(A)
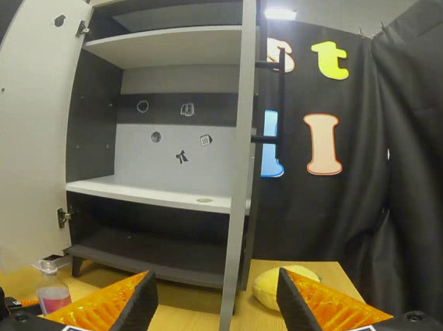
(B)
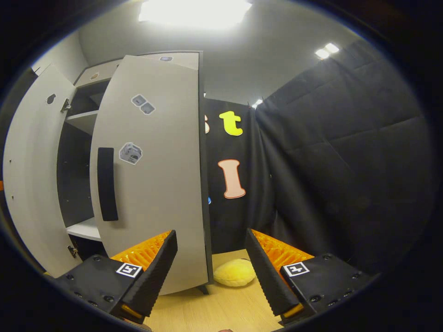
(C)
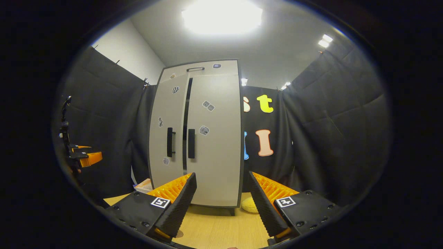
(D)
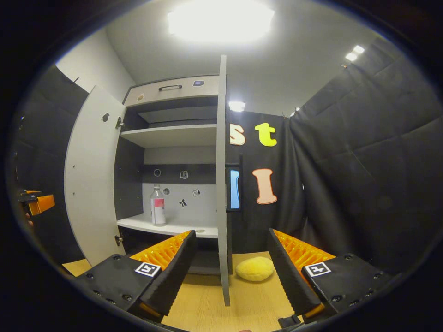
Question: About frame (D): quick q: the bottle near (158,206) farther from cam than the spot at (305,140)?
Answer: No

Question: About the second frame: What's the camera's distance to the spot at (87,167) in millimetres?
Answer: Estimated at 467 millimeters.

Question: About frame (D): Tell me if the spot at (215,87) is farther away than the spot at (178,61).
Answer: No

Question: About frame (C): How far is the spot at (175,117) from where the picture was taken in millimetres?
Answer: Estimated at 510 millimeters.

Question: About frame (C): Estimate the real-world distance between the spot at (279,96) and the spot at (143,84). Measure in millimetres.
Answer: It comes to 1912 millimeters.

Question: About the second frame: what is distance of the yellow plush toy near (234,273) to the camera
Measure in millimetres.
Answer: It's about 429 millimeters away.

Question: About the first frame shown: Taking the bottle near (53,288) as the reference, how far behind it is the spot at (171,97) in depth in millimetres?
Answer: Roughly 541 millimeters.

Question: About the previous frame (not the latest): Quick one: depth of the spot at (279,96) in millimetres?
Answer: Roughly 1260 millimeters from the viewpoint.

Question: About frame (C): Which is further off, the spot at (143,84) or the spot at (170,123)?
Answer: The spot at (143,84), by depth.

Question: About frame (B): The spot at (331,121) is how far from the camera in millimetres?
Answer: Roughly 614 millimeters.

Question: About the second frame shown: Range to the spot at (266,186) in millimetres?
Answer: Around 1088 millimeters.

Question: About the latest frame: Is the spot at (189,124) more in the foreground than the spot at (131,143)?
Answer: No

